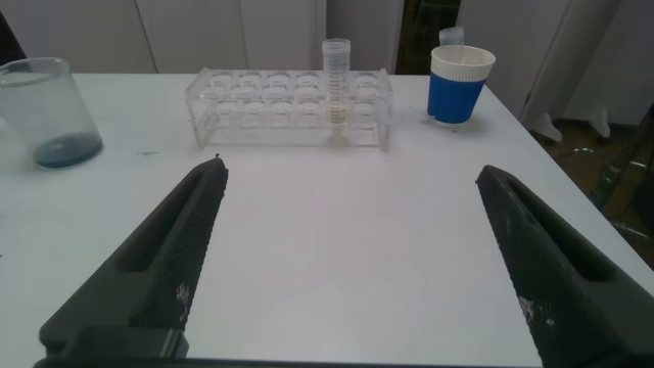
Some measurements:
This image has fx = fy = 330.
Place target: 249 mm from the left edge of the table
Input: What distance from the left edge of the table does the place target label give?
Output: The label gives 249 mm.
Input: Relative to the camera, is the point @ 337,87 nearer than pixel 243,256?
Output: no
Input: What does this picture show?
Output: A gripper's two dark fingers reach over a white table holding a clear beaker, a clear rack with a tube in it, and a blue and white cup.
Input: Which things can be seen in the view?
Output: Beaker, clear rack, tube, cup, white table, gripper fingers
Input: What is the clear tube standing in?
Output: A clear rack
